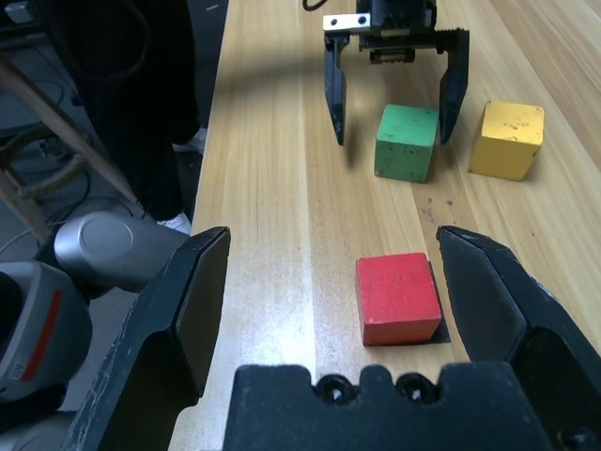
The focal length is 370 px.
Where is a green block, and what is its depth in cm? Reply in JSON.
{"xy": [408, 127], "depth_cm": 26.4}
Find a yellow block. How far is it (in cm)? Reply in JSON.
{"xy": [508, 141], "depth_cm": 24.9}
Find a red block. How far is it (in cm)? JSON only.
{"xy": [397, 298], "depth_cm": 19.4}
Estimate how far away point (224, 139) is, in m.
0.335
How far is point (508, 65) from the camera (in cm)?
35.1
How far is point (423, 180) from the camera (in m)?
0.281
